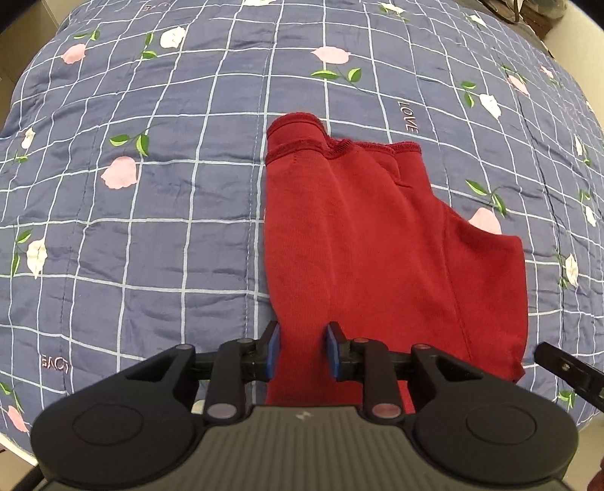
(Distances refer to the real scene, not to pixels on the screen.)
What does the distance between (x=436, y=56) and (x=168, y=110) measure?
420 mm

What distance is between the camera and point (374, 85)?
31.3 cm

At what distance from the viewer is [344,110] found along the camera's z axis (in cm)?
29.9

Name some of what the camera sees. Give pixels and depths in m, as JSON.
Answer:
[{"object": "blue checked floral bedspread", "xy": [150, 188], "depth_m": 0.262}, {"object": "small red knit garment", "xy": [362, 241], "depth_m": 0.216}]

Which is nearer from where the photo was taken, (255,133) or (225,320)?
(225,320)

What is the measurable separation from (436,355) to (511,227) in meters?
0.310

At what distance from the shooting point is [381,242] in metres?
0.220

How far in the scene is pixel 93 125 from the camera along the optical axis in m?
0.271

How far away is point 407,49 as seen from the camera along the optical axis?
32.7cm

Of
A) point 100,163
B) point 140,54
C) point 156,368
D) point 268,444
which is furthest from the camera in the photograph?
point 140,54

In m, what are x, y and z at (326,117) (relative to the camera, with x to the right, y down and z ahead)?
(0.025, -0.168, 0.294)

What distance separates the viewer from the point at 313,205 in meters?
0.184

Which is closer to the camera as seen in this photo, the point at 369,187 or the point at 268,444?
the point at 268,444

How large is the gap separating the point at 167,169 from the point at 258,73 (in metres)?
0.172

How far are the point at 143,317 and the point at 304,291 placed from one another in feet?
0.577

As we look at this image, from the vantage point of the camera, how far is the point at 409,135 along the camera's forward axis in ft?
0.982

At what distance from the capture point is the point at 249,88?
296 millimetres

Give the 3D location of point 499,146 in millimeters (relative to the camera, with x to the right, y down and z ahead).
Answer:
(289, -171, 315)
